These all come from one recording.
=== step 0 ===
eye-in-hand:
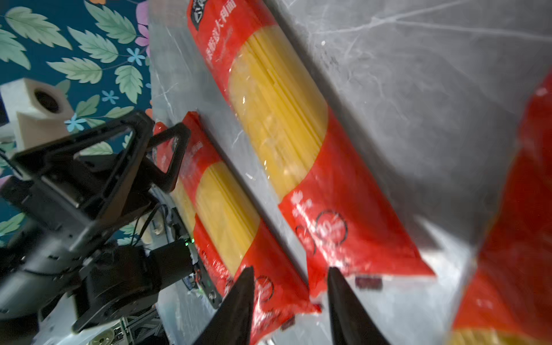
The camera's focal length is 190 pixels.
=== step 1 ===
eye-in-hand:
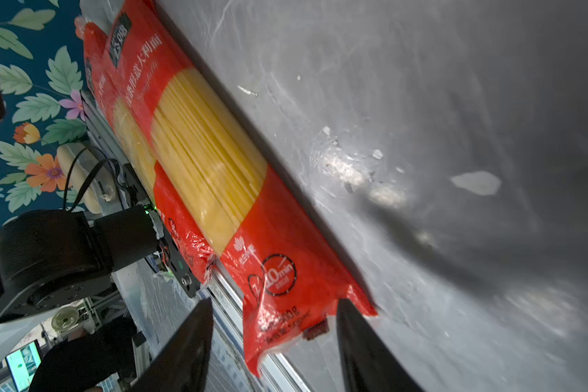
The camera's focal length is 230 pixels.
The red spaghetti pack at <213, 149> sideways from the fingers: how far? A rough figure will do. 4 cm left, more or less.
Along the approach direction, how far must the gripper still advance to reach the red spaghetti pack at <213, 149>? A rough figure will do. 8 cm.
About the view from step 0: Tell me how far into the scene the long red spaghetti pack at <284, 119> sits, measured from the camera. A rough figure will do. The camera is 14 cm from the long red spaghetti pack at <284, 119>.
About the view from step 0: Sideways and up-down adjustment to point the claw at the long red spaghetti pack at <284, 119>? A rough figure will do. That's 0 cm left and 5 cm up.
